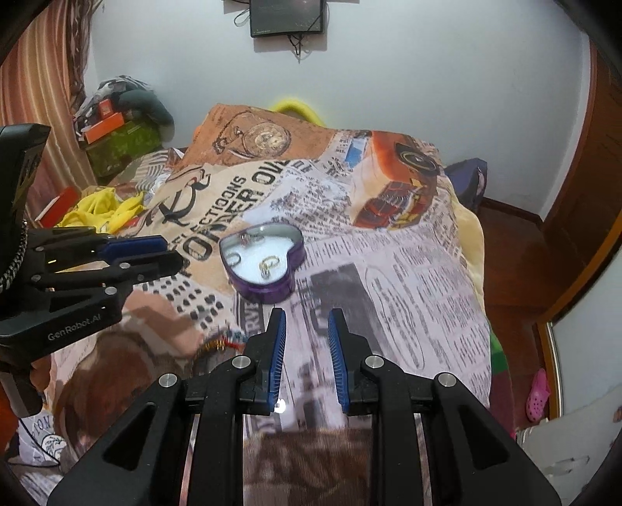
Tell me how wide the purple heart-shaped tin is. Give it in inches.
3.7 inches.

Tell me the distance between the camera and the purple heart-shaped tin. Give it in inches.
9.8 inches.

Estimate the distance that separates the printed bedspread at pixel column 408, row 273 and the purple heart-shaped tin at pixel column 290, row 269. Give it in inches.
5.5 inches.

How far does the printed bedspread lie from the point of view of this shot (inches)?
10.5 inches.

